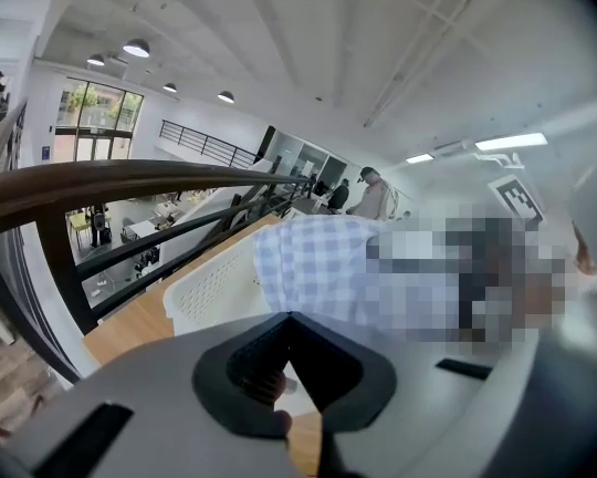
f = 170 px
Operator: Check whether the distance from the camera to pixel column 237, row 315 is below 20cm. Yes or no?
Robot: no
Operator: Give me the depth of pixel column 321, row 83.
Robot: Pixel column 321, row 83 has a depth from the camera of 315.4cm.
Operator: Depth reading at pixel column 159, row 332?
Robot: The z-distance from the camera to pixel column 159, row 332 is 24.5cm.
